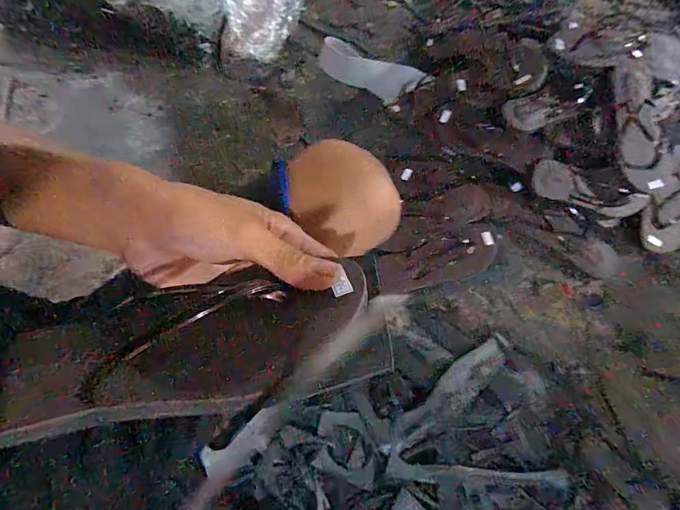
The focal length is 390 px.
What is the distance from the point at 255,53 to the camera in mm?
949

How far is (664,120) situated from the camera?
71.9 cm

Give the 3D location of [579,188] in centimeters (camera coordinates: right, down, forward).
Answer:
(43.6, -12.1, 71.5)

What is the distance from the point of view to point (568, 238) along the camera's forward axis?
72.2cm

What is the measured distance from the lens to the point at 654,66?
72.0 centimetres

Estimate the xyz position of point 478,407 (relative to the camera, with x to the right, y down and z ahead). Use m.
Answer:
(0.215, 0.237, 0.610)

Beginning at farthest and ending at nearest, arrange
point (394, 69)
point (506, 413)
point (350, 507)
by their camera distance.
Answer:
point (394, 69)
point (506, 413)
point (350, 507)

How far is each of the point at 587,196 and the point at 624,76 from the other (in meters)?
0.219

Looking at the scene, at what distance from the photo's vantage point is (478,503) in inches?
21.63

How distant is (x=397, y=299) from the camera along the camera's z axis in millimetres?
672

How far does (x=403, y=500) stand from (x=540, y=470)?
0.657 feet

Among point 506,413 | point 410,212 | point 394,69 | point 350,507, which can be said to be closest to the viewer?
point 350,507

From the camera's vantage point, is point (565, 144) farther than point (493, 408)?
Yes

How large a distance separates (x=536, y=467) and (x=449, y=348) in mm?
201

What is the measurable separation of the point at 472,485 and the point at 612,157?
60.2 centimetres

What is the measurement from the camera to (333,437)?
583 mm

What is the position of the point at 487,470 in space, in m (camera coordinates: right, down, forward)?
(0.213, 0.312, 0.569)

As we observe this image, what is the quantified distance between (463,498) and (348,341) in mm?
270

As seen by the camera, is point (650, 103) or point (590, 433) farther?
point (650, 103)

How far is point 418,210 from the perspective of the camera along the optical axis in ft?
2.272

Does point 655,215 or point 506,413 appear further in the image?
point 655,215

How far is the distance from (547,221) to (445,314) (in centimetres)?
26.3

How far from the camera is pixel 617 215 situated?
721mm
